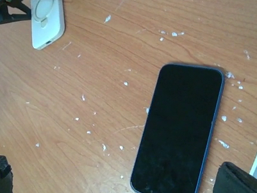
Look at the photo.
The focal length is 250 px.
the bare black phone at 178,137 horizontal offset from tool tip = right by 7 cm
the bare black phone at 178,137 along-axis offset from fingertips = 13 cm
